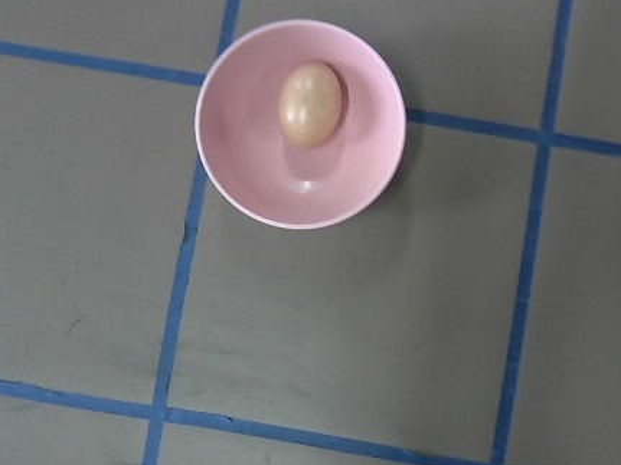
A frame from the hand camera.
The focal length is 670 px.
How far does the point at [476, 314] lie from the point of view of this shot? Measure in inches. 18.3 inches.
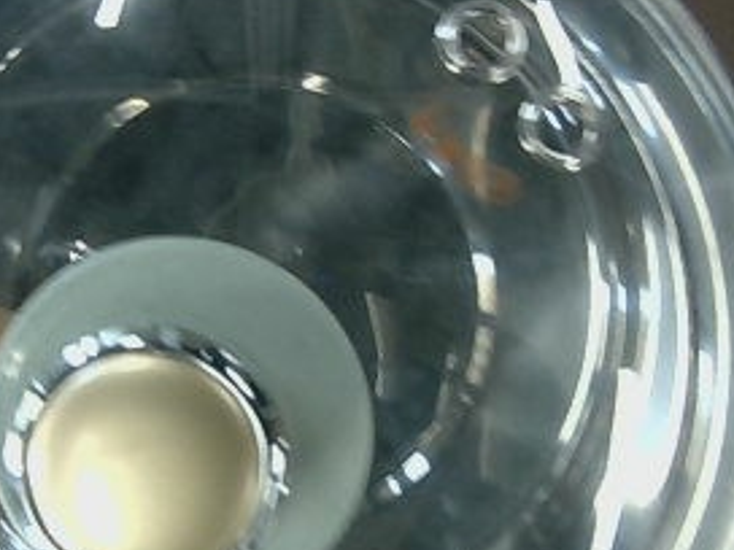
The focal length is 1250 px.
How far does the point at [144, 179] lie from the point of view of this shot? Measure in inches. 13.3 inches.
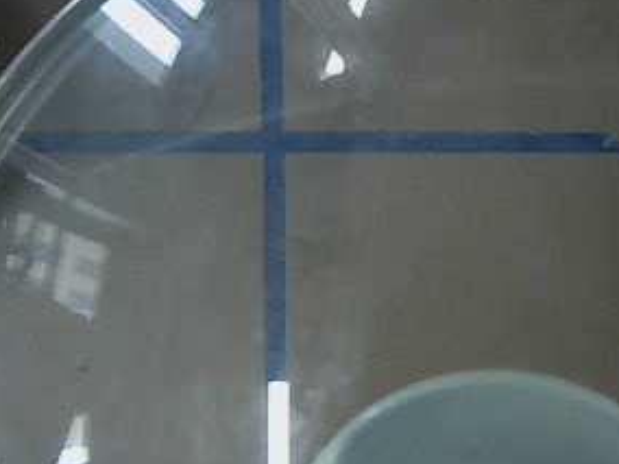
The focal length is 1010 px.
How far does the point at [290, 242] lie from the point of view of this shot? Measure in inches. 17.1 inches.
